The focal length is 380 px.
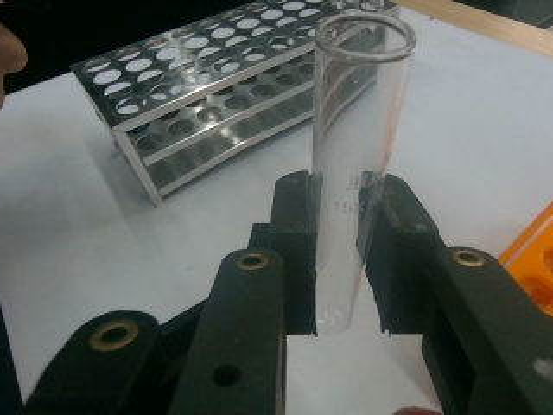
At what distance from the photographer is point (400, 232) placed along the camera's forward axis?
75mm

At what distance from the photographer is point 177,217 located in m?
0.28

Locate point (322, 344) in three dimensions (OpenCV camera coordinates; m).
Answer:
(0.025, 0.074, 0.200)

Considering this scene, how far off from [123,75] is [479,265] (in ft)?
0.90

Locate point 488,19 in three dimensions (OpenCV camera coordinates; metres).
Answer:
(0.274, -0.243, 0.460)

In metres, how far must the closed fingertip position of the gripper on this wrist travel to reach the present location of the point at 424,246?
0.04

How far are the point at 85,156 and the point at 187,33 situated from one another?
0.14 metres

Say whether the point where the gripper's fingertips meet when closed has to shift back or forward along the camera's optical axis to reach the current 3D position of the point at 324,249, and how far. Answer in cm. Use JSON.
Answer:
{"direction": "back", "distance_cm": 2.4}

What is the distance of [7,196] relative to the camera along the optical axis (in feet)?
1.05

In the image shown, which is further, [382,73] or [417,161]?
[417,161]

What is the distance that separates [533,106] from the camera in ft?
1.00

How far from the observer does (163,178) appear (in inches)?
11.10

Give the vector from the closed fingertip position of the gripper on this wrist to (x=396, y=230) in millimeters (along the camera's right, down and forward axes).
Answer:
(6, -2, -35)

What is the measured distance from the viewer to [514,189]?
0.817 feet

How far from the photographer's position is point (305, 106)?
1.029 feet

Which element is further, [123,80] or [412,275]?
[123,80]

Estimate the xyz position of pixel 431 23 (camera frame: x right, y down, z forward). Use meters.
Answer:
(0.184, -0.218, 0.428)

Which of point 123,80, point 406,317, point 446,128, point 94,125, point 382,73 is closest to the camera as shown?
point 382,73

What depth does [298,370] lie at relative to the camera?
194 mm

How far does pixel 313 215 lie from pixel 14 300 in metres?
0.25

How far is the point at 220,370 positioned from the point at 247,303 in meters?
0.01

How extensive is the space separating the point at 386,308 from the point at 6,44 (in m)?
0.21

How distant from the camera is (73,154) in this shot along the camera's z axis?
1.132ft

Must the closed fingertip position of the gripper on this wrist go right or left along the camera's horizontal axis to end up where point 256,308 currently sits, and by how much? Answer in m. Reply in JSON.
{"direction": "left", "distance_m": 0.022}

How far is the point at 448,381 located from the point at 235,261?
1.81 inches

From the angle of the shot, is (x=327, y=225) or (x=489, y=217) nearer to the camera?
(x=327, y=225)

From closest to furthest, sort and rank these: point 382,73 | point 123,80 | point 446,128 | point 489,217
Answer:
1. point 382,73
2. point 489,217
3. point 123,80
4. point 446,128
